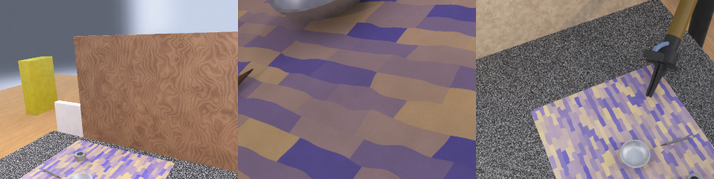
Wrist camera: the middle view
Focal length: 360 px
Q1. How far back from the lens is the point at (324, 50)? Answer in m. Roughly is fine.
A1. 0.23 meters.

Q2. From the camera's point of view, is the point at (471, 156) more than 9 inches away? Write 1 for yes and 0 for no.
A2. 0

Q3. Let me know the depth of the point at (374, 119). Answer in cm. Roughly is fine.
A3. 17 centimeters.

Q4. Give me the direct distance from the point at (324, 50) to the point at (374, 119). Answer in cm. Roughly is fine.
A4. 8 centimeters.

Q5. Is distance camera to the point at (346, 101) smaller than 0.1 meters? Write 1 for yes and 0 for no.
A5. 0

